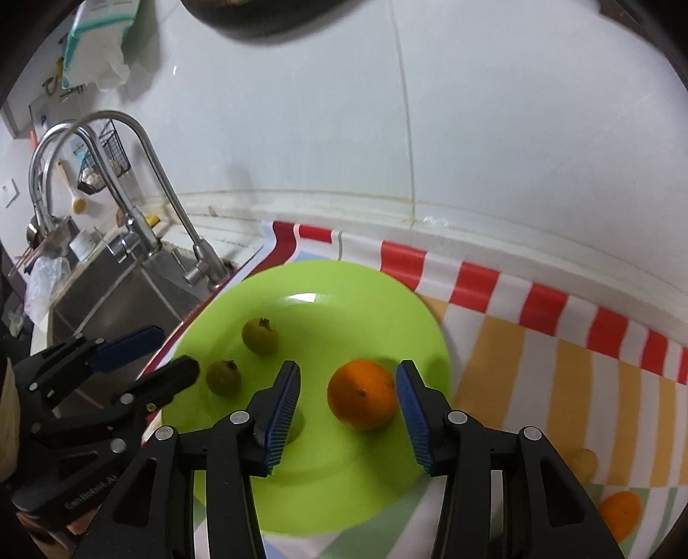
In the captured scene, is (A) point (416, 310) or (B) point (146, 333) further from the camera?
(A) point (416, 310)

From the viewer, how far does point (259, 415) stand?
79 millimetres

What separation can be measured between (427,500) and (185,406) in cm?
18.0

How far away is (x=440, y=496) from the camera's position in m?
0.114

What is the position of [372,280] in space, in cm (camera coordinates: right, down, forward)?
(2.0, -1.3, 21.2)

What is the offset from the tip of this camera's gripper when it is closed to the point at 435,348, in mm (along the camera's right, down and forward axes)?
(55, -3, 32)

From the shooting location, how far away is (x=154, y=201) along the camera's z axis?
1.536ft

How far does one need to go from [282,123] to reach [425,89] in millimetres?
138

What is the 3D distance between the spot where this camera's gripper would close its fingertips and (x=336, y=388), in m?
0.018

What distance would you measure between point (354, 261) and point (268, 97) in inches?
7.25

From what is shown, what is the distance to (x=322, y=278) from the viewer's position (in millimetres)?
228

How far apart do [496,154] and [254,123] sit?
0.227 meters

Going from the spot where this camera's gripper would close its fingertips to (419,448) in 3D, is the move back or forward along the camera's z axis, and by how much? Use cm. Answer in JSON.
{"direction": "back", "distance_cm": 6.0}

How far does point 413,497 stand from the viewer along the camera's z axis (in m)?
0.117

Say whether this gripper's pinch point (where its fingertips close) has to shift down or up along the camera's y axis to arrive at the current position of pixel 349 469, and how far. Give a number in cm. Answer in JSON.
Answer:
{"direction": "down", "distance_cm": 6.2}

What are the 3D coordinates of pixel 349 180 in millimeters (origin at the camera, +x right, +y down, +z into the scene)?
(2, -106, 226)

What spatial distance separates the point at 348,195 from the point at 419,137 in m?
0.093

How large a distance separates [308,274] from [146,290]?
319mm

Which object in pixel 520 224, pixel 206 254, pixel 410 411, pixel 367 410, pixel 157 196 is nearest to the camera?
pixel 410 411

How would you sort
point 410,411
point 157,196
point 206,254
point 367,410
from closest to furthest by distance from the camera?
point 410,411, point 367,410, point 206,254, point 157,196

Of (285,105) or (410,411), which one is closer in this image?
(410,411)

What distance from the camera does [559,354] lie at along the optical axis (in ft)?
0.505

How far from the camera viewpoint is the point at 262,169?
0.264 meters

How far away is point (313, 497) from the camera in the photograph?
4.59 inches

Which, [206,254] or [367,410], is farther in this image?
[206,254]

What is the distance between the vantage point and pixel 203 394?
175 mm

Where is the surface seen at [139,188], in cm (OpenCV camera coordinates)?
(-52.7, -27.4, 47.7)
